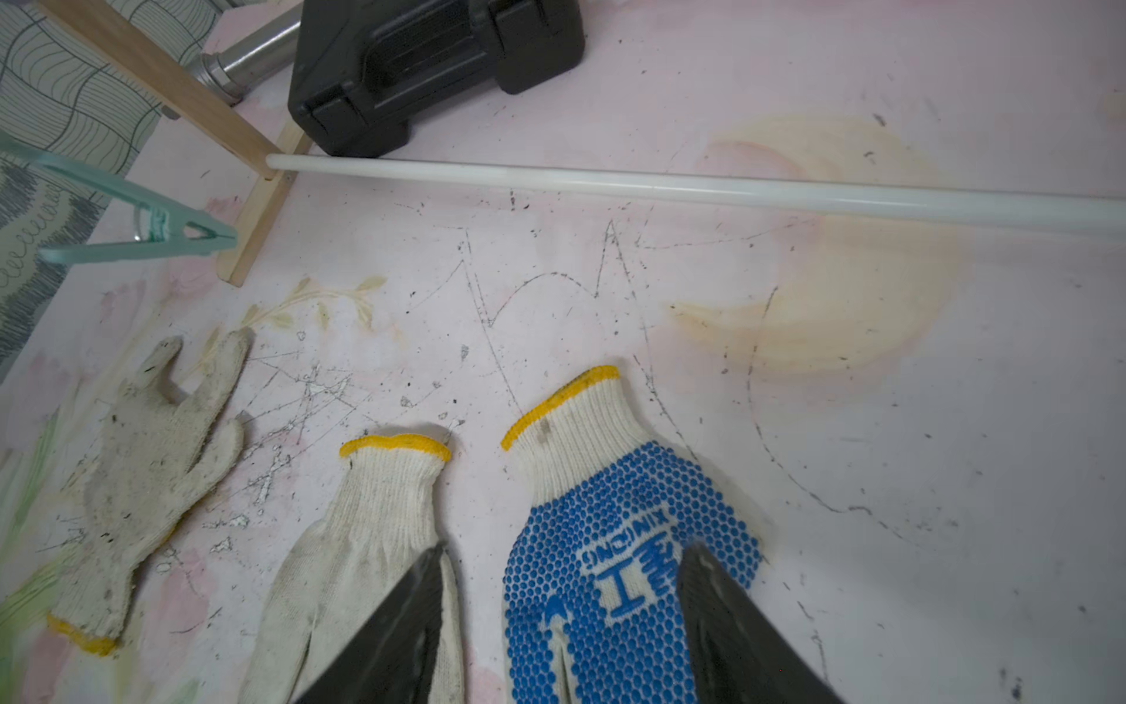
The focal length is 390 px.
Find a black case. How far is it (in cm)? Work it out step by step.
Position in the image: (385, 54)
Endpoints: (292, 78), (547, 78)
Size in the image = 547 - 292 = 255 px
Physical size ≈ 20.2 cm
Distance = focal length × physical size / size in the image = 390 × 20.2 / 255 = 30.9 cm
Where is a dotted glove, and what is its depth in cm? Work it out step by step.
Position in the image: (623, 502)
Endpoints: (519, 536), (747, 533)
Size in the image = √((747 - 519)² + (536 - 533)²) = 228 px
Physical size ≈ 10.7 cm
Distance = focal length × physical size / size in the image = 390 × 10.7 / 228 = 18.3 cm
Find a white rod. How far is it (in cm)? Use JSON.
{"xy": [865, 203], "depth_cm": 18.7}
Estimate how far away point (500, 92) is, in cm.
32.5
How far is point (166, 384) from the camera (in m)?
0.353
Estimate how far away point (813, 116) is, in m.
0.232
